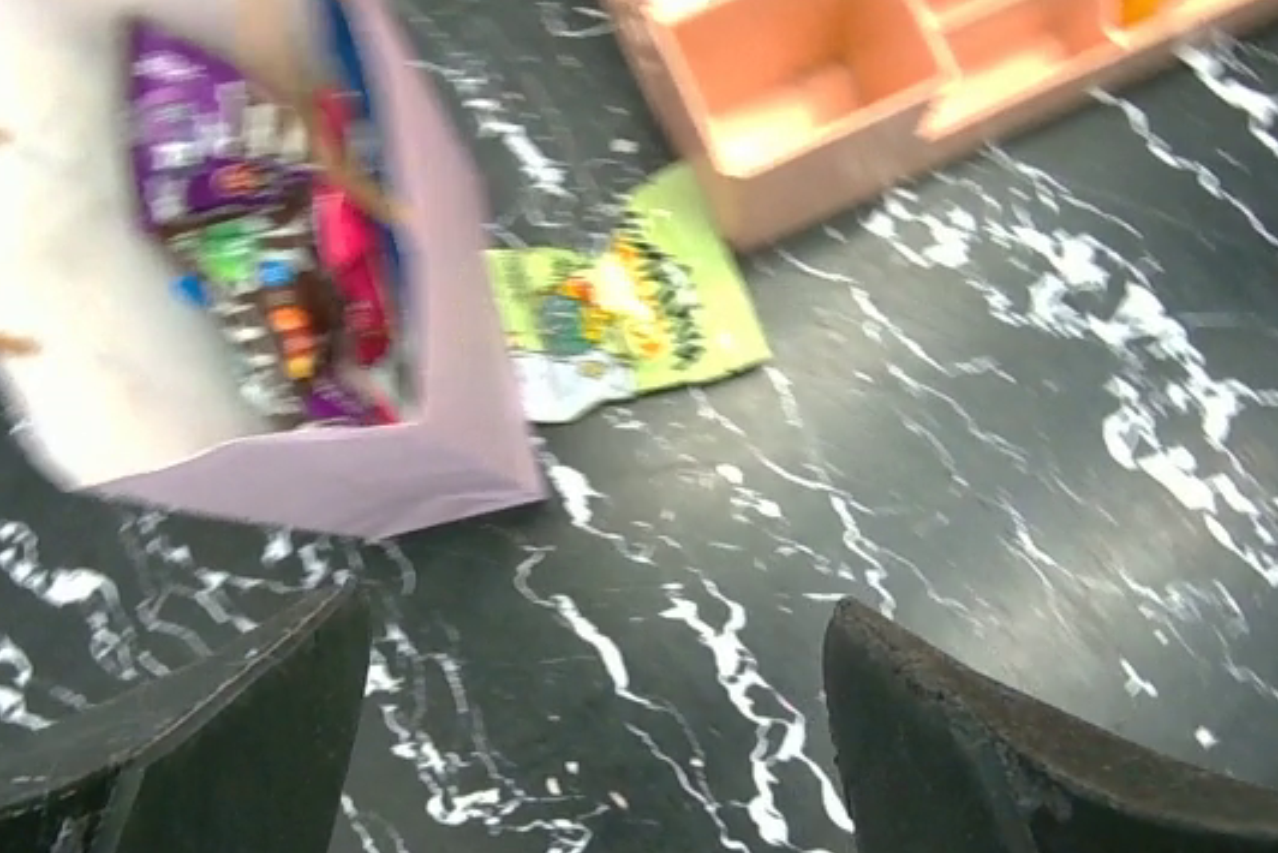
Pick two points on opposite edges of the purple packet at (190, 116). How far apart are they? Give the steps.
Real size ≈ 4.3 cm
Opposite edges: (130, 127), (272, 102)
Size in pixels = √((272 − 130)² + (127 − 102)²) = 144 px
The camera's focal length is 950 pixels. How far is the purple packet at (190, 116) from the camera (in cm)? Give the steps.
Depth = focal length × real size ÷ size in pixels = 950 × 4.3 ÷ 144 = 28.4 cm
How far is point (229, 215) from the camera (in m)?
0.294
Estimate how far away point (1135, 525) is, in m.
0.383
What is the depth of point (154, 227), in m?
0.296
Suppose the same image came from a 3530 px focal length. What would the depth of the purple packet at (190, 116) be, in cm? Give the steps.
Depth = focal length × real size ÷ size in pixels = 3530 × 4.3 ÷ 144 = 105.4 cm
